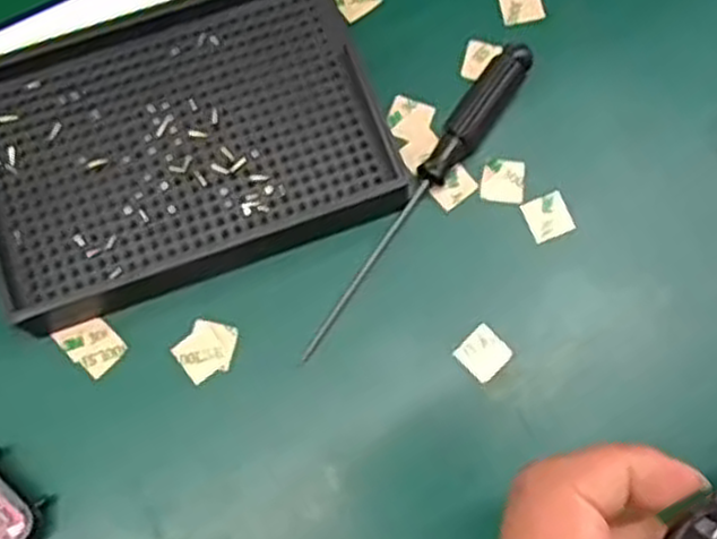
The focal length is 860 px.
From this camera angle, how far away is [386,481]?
28.6 centimetres

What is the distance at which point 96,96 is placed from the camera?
1.002 ft

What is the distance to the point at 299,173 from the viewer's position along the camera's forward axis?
29.7cm

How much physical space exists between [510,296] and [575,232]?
33 mm

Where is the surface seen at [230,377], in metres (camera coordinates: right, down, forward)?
(-0.043, 0.037, 0.294)

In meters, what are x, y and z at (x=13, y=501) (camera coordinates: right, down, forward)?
(-0.111, 0.075, 0.281)

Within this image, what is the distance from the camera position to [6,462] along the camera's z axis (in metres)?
0.289

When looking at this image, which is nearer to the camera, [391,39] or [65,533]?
[65,533]

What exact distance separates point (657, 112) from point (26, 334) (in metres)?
0.237

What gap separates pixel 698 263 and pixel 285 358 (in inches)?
5.89

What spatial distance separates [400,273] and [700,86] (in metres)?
0.134

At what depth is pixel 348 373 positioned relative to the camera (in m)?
0.292

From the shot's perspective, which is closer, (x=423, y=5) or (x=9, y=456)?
(x=9, y=456)

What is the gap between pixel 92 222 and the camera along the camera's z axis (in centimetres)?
29.5

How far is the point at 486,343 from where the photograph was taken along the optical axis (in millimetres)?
292

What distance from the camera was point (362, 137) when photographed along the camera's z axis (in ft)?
0.985

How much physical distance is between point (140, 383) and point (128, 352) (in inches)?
0.46

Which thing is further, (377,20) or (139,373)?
(377,20)

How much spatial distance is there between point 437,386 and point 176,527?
0.098 metres

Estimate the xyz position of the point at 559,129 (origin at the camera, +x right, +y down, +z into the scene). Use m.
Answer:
(0.073, -0.051, 0.311)

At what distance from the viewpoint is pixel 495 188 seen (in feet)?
1.007
